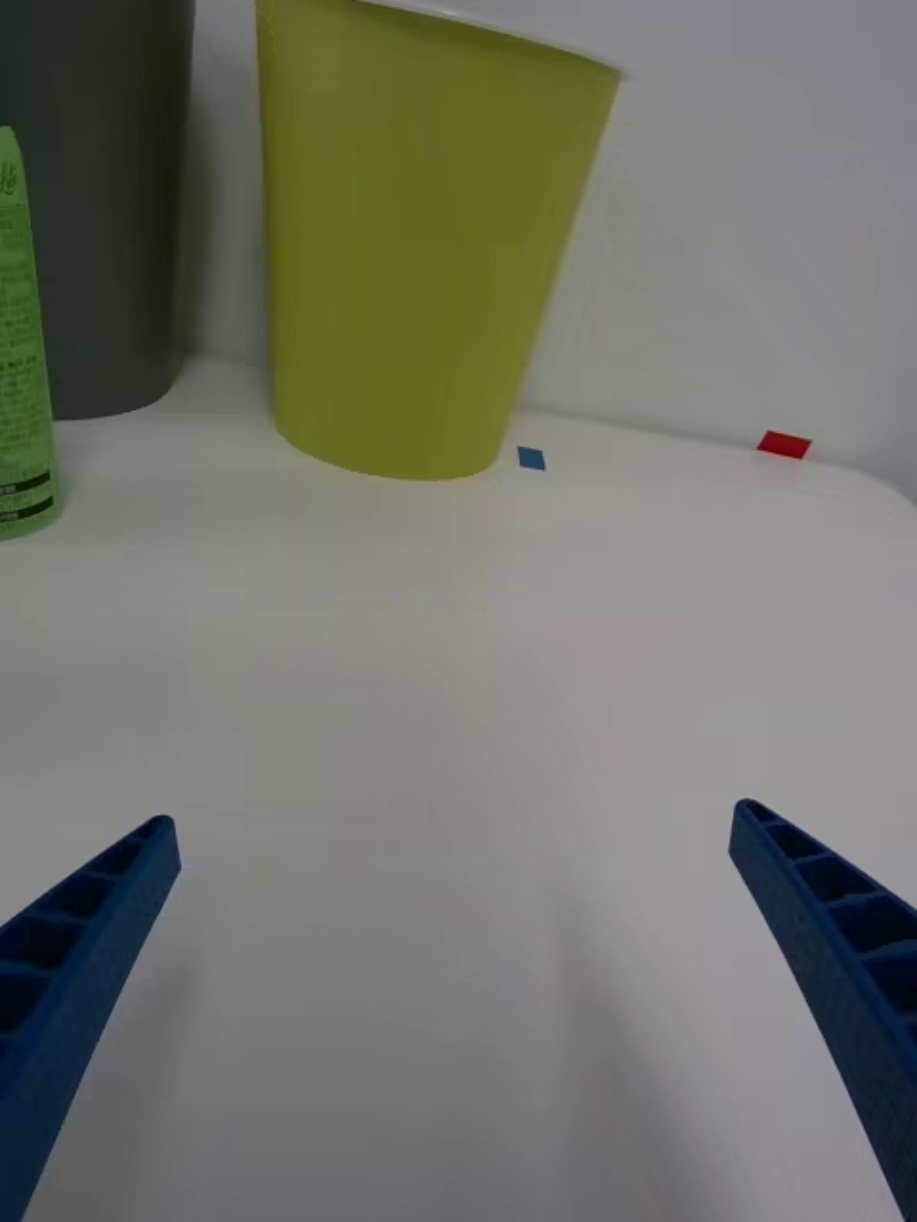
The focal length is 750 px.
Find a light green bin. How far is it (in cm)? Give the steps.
Position in the image: (419, 218)
Edge pixels: (333, 462), (444, 19)
Size in the image = √((444 − 333)² + (462 − 19)²) = 457 px
True size ≈ 22.7 cm
Depth = focal length × true size / size in the image = 750 × 22.7 / 457 = 37.3 cm
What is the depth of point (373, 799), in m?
0.252
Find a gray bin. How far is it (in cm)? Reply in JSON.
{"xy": [96, 117], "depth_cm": 36.3}
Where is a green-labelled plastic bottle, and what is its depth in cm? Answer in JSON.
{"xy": [29, 485], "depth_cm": 32.8}
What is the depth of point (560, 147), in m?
0.373
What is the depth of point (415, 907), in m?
0.221
